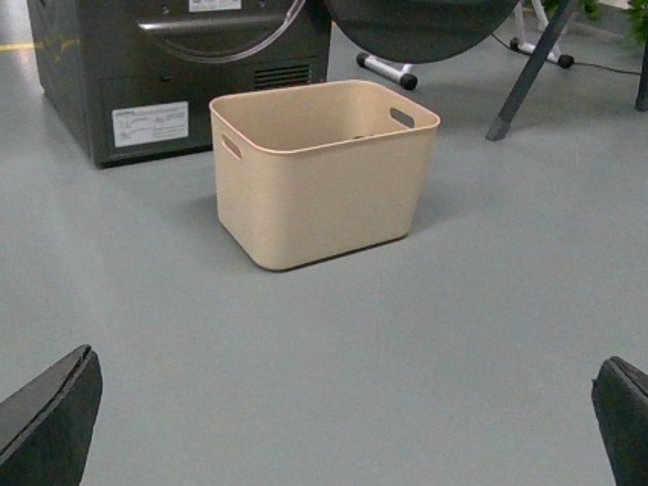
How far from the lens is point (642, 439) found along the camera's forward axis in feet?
0.292

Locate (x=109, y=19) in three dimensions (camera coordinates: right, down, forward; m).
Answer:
(-0.431, -0.449, 1.206)

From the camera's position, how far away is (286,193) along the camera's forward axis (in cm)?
101.3

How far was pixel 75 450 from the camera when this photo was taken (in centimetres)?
8.9

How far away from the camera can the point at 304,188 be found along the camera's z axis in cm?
102.4

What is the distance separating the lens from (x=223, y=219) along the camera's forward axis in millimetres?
1160

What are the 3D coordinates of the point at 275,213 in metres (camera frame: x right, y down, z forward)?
(-0.082, -0.050, 1.031)

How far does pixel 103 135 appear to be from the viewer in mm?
1317

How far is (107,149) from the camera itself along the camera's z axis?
1339 mm

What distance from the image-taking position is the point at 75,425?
0.088m

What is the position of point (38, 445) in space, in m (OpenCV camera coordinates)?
(-0.037, 0.027, 0.077)

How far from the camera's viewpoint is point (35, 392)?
8.2 cm
